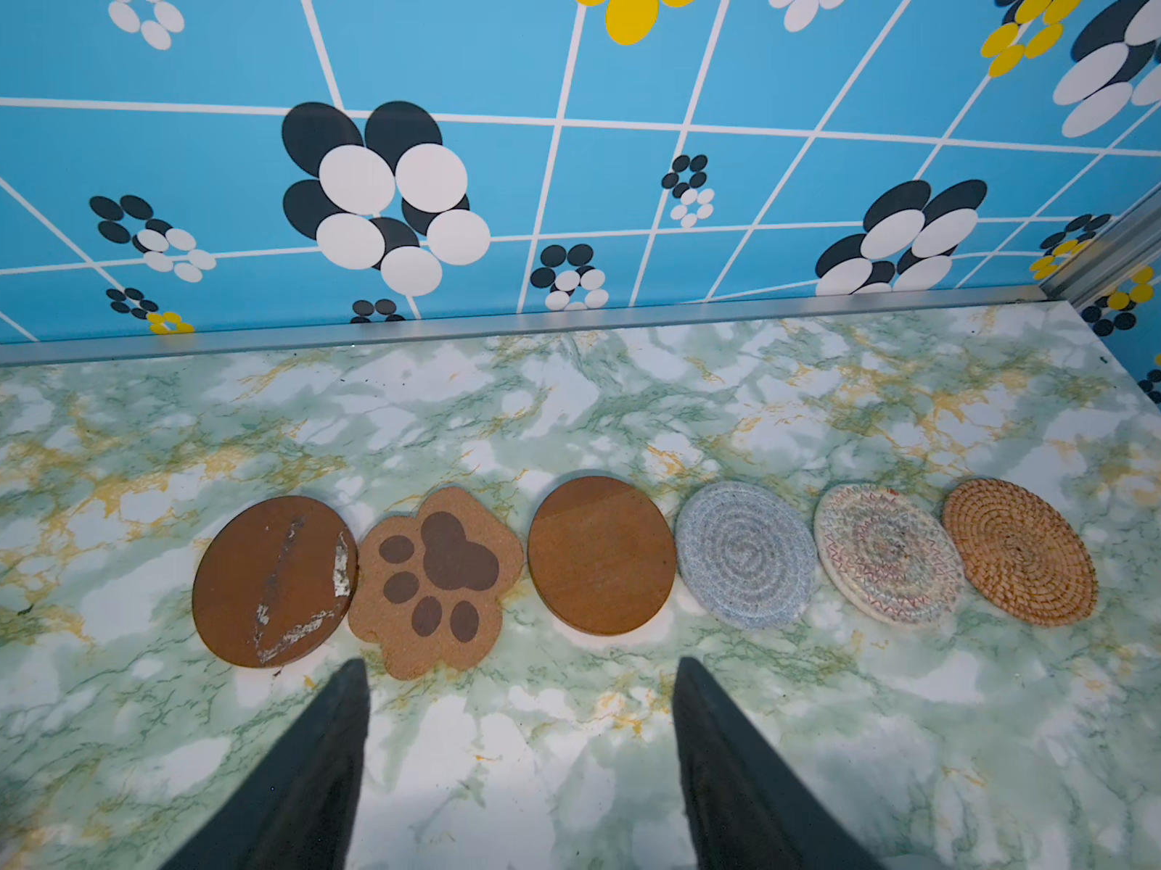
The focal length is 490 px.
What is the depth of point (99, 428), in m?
0.413
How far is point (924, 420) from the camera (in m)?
0.442
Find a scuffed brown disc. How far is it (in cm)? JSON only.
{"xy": [278, 569], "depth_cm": 35.1}
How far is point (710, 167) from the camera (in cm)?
40.7
